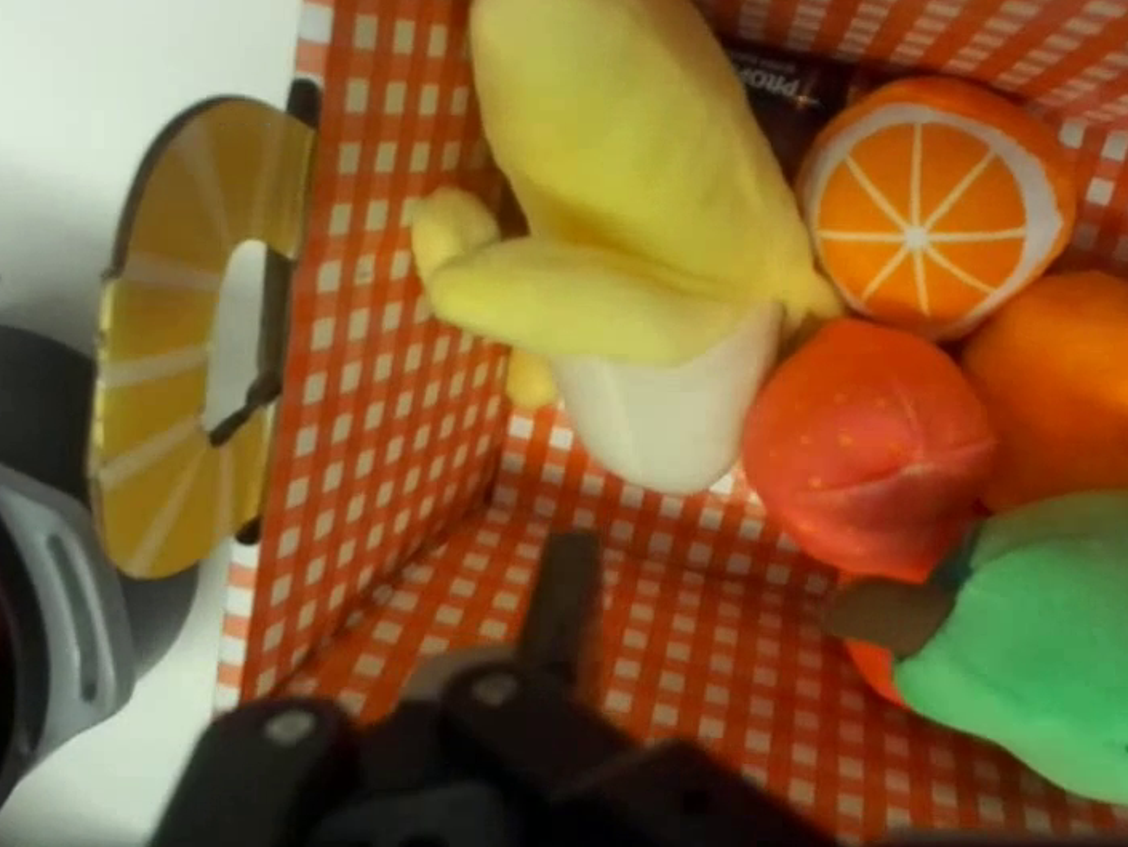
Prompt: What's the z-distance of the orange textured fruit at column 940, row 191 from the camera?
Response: Around 8.9 inches.

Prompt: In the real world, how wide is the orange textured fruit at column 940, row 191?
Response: It's about 2.0 inches across.

